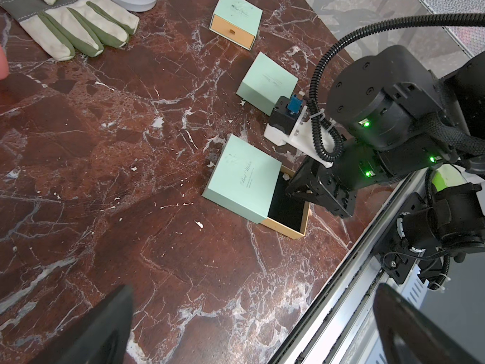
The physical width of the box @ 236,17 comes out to 4 inches.
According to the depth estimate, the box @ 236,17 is 19 inches from the camera.
